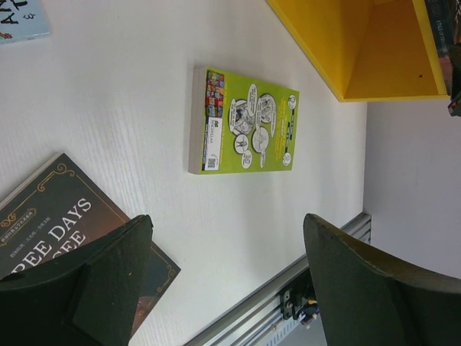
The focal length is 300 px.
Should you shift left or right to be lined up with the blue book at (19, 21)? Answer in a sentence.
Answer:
For alignment with the blue book at (19, 21), the direction of travel is left.
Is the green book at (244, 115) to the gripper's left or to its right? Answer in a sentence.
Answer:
To grasp the green book at (244, 115), the jaws have to slide right.
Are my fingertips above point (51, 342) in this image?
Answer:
Yes.
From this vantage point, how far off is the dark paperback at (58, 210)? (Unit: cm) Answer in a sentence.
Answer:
The z-distance from the camera to the dark paperback at (58, 210) is 27.9 cm.
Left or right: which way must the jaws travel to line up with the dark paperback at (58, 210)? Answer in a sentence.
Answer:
In the photo, the dark paperback at (58, 210) is found to the left of the gripper.
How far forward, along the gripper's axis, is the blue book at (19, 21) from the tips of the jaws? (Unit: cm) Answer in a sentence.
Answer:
Measured along the approach axis, the fingertips are short of the blue book at (19, 21) by 16.7 cm.
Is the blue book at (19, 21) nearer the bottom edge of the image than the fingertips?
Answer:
No.
